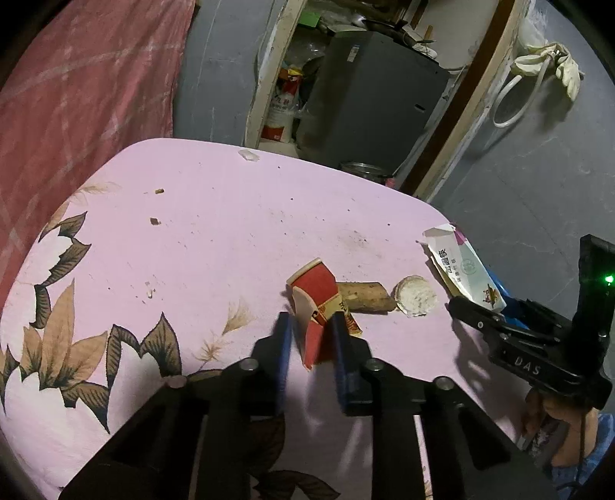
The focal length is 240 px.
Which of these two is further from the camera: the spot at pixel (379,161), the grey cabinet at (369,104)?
The spot at pixel (379,161) is more distant.

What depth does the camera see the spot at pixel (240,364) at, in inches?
Its depth is about 3.0 in.

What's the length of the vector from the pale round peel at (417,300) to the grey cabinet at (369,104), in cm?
104.8 cm

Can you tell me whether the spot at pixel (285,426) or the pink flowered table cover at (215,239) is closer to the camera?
Looks like the spot at pixel (285,426).

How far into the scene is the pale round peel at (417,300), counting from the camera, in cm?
About 17.2 cm from the camera.

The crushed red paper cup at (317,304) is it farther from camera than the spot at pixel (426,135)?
no

